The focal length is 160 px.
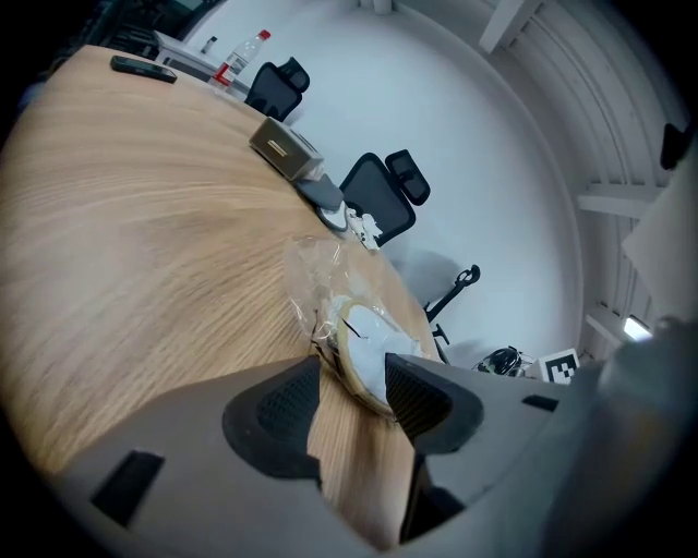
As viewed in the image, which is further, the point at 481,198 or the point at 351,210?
the point at 481,198

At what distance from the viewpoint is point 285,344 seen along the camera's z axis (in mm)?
112

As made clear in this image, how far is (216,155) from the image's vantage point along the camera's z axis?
0.492 ft

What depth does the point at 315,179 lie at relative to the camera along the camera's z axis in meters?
0.333

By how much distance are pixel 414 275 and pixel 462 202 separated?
787 millimetres

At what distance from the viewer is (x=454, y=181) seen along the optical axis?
1.129 metres

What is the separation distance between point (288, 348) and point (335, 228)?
0.274m

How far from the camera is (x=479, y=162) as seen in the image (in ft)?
3.305

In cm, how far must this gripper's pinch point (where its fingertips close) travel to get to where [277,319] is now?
6.9

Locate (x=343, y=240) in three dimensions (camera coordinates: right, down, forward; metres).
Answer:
(-0.019, -0.081, 0.360)

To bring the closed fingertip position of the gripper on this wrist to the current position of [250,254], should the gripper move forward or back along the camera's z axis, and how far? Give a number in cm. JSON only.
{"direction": "forward", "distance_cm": 2.2}

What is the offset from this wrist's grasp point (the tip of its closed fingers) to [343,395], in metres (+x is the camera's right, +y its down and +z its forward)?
(-0.015, 0.046, 0.010)

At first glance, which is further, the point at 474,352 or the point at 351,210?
the point at 474,352

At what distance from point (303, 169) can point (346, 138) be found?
51.89 inches

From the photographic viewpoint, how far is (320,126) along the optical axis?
1164mm

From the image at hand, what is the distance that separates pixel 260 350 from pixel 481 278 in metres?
1.870

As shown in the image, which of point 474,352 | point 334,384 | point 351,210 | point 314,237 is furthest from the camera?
point 474,352

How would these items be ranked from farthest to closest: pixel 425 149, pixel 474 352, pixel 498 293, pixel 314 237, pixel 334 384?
1. pixel 474 352
2. pixel 498 293
3. pixel 425 149
4. pixel 314 237
5. pixel 334 384

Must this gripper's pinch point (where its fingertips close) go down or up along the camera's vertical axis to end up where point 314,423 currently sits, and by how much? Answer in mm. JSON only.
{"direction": "down", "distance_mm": 44}

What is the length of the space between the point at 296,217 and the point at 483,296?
1934 millimetres

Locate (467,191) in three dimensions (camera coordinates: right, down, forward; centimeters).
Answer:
(97.5, -72.3, 113.3)

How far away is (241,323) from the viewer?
0.310ft

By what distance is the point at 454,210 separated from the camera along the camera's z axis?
1.225 meters

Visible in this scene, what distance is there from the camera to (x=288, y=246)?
0.605 ft

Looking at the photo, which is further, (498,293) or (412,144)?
(498,293)

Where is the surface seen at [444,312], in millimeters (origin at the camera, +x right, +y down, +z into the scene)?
(990, 381, 1608)

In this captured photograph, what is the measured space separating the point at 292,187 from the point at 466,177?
1487 mm
